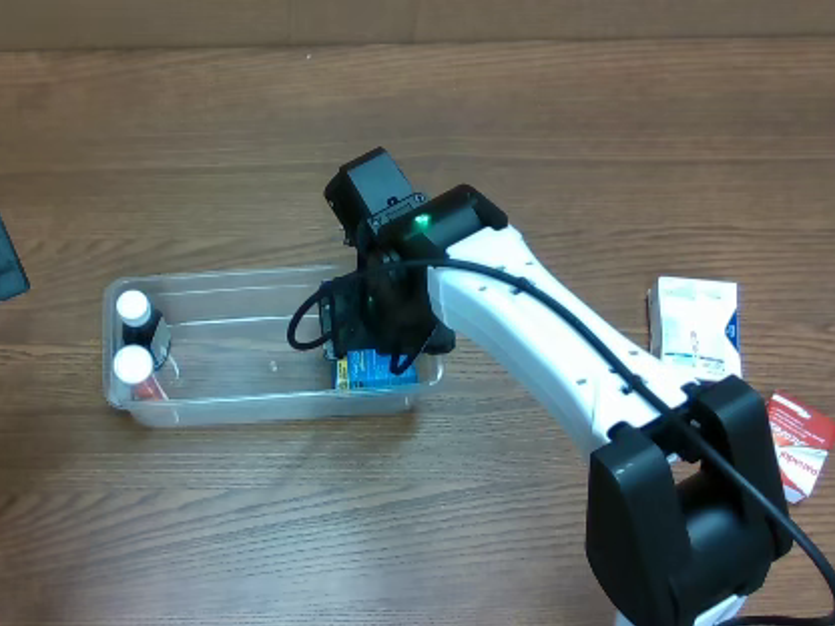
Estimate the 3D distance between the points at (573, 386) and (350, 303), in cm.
30.5
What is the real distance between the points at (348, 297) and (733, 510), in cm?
37.2
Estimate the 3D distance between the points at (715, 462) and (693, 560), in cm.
6.6
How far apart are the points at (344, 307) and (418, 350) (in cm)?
7.4
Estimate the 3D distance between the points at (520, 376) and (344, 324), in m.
0.243
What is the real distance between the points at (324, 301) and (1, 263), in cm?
30.7
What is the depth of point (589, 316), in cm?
53.2
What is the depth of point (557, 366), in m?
0.514
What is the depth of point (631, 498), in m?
0.454
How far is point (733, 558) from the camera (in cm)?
48.7
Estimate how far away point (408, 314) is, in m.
0.703
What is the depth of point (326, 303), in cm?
80.3
